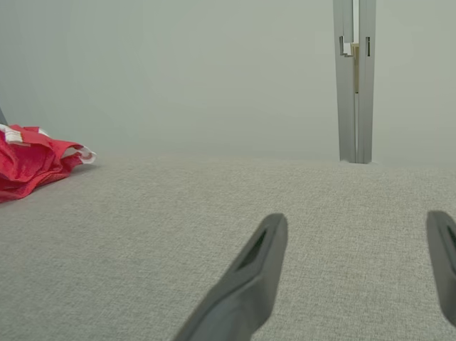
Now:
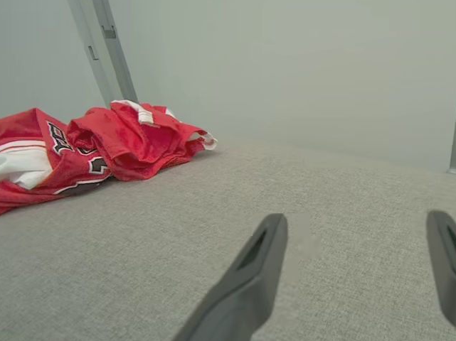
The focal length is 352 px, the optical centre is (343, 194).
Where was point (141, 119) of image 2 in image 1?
[9, 139]
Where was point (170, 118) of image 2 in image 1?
[42, 136]
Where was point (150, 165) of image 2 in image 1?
[24, 184]
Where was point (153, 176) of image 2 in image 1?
[28, 195]
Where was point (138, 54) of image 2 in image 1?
[4, 76]
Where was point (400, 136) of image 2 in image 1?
[291, 135]
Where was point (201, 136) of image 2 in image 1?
[78, 151]
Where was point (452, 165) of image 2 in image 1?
[341, 158]
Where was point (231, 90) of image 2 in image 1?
[115, 106]
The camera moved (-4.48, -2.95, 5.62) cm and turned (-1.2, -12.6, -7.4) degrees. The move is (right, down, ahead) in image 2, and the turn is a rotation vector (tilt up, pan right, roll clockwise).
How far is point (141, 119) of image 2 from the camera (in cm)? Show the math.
Match in image 1: (9, 139)
Lens distortion: too large to triangulate
Depth by eye ~ 42.6 cm
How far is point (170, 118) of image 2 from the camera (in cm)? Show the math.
Match in image 1: (42, 136)
Lens distortion: too large to triangulate
Depth by eye ~ 47.6 cm
